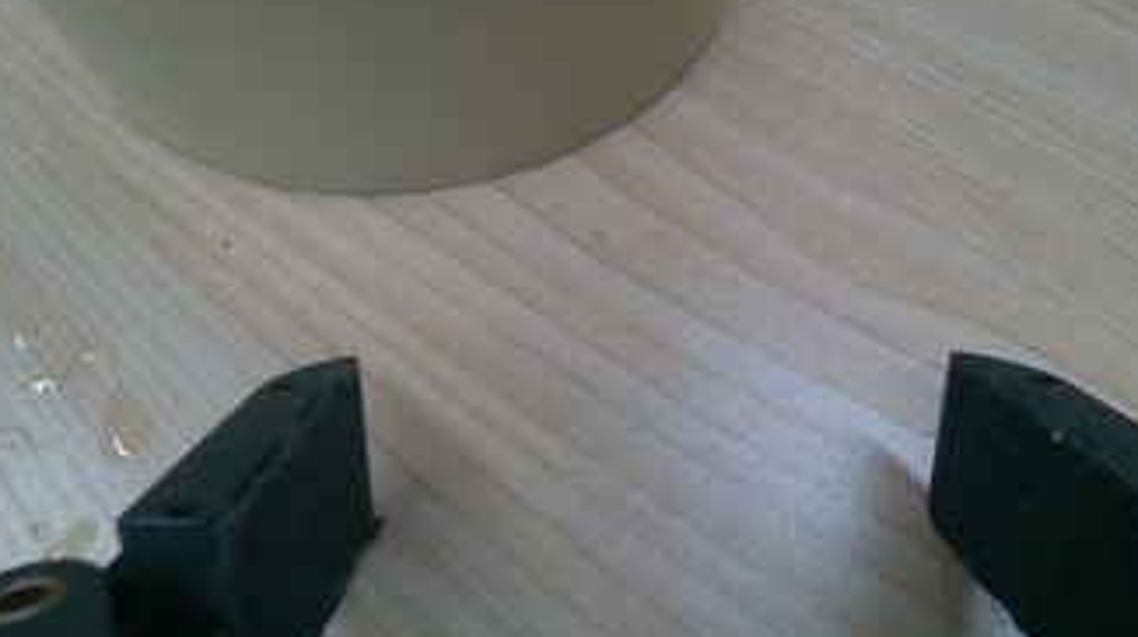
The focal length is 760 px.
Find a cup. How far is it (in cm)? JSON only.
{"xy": [358, 57], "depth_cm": 10.3}
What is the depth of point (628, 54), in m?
0.12
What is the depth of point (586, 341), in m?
0.11
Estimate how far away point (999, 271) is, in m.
0.12
